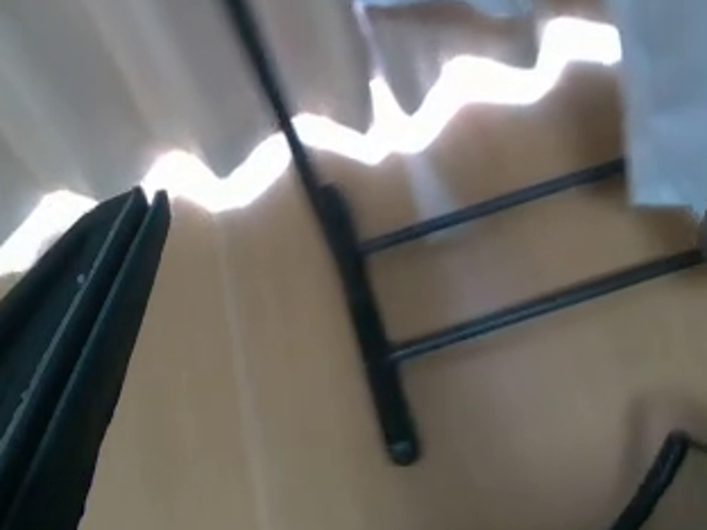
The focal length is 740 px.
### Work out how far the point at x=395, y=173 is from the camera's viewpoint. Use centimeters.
103.5

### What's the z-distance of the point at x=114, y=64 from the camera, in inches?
35.0

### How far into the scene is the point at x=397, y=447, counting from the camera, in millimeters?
798

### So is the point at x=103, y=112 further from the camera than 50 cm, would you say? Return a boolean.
true

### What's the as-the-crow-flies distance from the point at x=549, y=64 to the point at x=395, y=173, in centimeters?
26.8

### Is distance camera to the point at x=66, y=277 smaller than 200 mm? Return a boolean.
true

